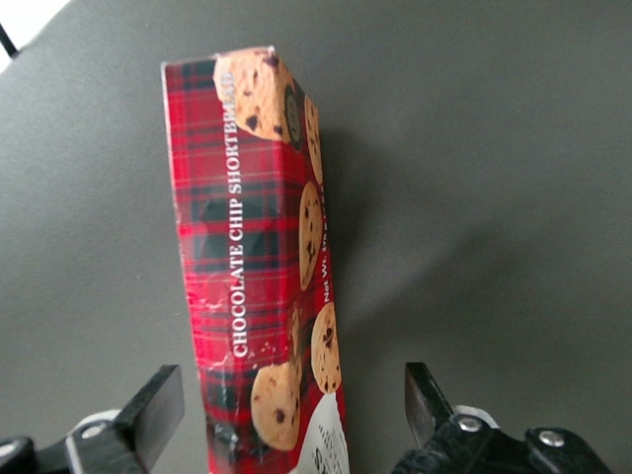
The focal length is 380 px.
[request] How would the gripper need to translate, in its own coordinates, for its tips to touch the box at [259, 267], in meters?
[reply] Left by 0.008 meters, then up by 0.050 meters, then back by 0.029 meters
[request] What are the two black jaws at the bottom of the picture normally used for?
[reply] They are used for gripping and picking up objects.
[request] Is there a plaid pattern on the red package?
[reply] Yes, it has a plaid pattern.
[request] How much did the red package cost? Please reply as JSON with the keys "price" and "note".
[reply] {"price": null, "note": "The price can't be told from the photo."}
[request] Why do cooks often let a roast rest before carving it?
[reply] Resting helps the meat hold on to its juices when it is sliced.
